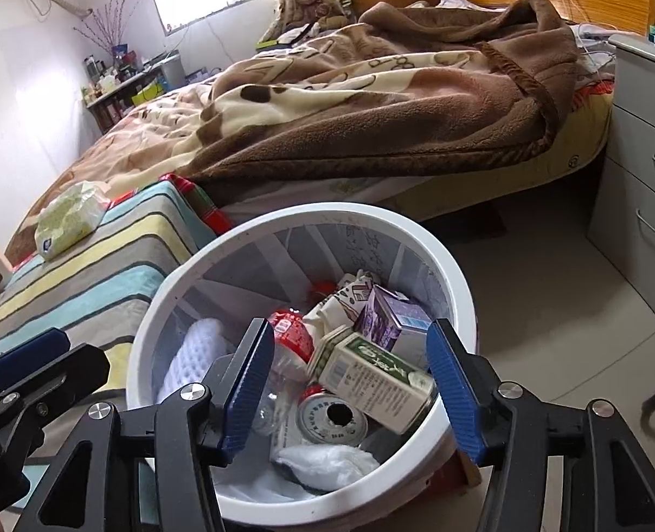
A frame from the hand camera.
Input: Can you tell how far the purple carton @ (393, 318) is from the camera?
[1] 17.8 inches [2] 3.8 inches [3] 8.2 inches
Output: [3] 8.2 inches
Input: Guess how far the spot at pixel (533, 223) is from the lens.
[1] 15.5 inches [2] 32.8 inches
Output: [2] 32.8 inches
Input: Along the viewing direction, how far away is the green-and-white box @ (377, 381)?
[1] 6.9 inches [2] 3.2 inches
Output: [1] 6.9 inches
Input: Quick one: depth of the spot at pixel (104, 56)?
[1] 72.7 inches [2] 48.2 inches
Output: [1] 72.7 inches
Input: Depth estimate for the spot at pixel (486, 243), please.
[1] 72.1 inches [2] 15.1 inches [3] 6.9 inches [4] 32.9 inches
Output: [4] 32.9 inches
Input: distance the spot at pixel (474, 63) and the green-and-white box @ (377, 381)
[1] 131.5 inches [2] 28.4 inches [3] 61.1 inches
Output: [2] 28.4 inches
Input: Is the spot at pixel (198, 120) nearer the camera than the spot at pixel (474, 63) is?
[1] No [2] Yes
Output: [1] No
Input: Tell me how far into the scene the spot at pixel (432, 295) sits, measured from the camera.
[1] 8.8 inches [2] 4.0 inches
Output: [1] 8.8 inches
